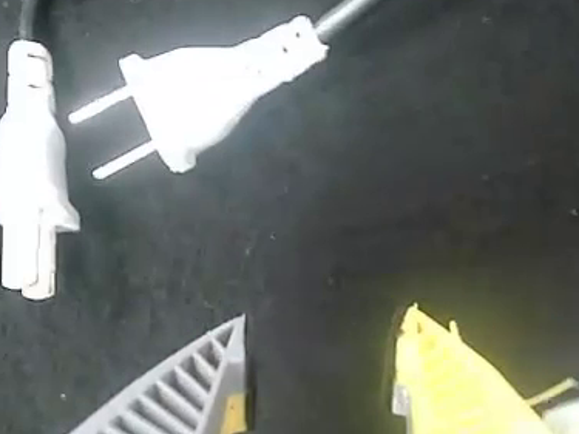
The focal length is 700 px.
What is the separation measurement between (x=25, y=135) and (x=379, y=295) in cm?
8.2

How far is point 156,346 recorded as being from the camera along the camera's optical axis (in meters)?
0.153

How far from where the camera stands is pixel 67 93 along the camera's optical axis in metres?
0.162

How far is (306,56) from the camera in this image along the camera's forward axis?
140 millimetres

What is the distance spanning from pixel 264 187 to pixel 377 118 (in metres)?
0.028

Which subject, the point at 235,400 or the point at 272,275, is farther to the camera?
the point at 272,275

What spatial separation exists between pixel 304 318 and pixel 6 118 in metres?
0.077

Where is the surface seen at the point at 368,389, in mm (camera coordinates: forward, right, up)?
(145, 16, -36)

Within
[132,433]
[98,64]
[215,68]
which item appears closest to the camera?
[132,433]

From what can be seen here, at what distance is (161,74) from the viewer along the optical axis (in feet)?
0.467

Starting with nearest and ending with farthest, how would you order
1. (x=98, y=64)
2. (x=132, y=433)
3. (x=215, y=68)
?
(x=132, y=433), (x=215, y=68), (x=98, y=64)

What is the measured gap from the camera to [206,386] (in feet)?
0.361

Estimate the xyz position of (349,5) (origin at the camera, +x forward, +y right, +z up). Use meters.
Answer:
(0.143, 0.012, 0.042)

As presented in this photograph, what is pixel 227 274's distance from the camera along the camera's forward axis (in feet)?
0.500

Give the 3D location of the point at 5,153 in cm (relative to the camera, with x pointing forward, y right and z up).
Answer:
(15.2, -5.9, 1.3)

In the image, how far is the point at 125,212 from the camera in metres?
0.157

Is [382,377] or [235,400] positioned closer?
[235,400]

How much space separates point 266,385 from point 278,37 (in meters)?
0.072

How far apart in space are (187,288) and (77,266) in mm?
25

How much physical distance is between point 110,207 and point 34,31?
44mm

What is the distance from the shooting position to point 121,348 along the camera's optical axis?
0.155m

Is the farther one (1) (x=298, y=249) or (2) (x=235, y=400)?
(1) (x=298, y=249)

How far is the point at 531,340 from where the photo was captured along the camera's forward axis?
0.463 feet
